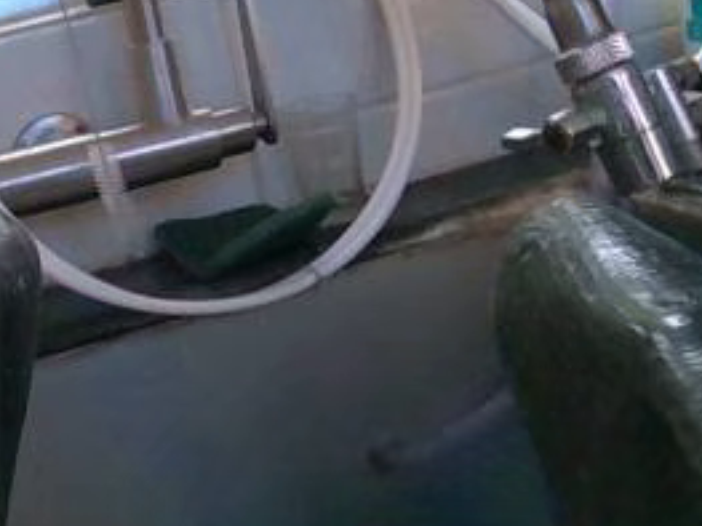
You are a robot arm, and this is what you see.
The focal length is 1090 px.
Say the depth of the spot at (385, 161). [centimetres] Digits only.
53.2

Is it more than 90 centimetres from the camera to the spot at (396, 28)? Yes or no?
no

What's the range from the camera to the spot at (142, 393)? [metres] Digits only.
0.458

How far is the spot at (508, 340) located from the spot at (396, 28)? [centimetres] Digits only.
43.8

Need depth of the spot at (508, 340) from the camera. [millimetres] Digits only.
106

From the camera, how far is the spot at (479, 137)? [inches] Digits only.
22.1

